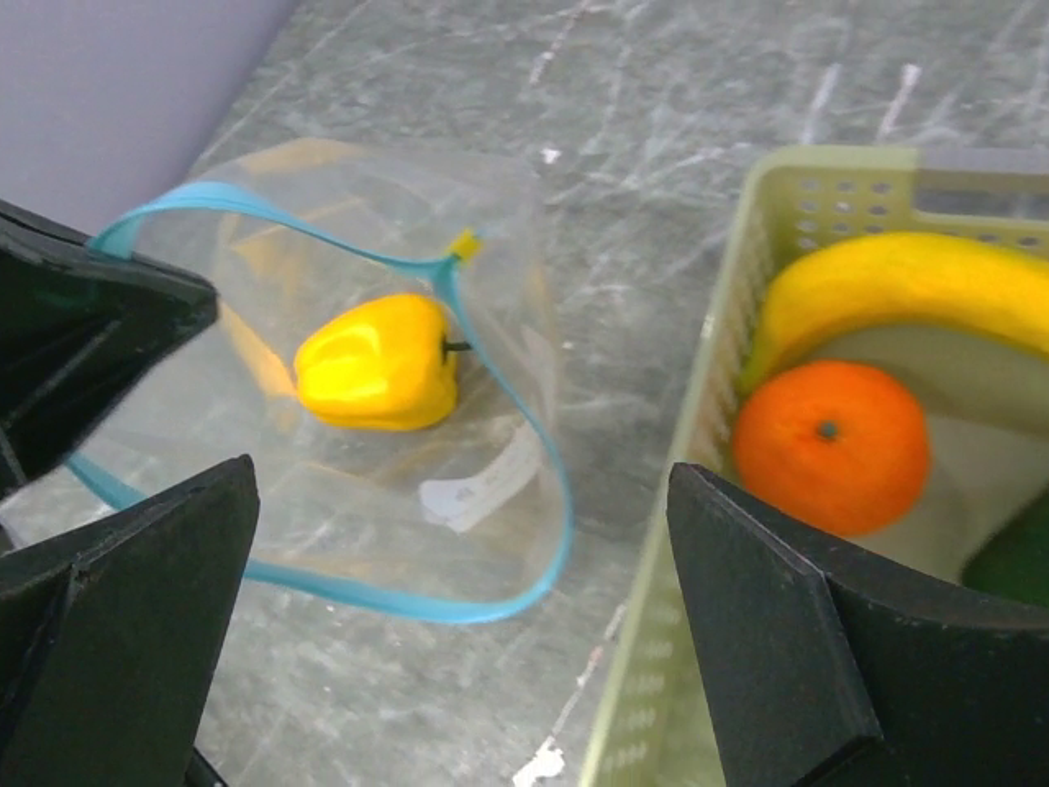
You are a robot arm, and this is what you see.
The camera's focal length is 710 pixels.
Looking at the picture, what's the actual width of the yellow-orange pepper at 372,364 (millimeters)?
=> 93 millimeters.
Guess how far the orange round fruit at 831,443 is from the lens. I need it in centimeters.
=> 27.4 centimeters.
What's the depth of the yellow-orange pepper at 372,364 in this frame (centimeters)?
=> 38.4 centimeters.
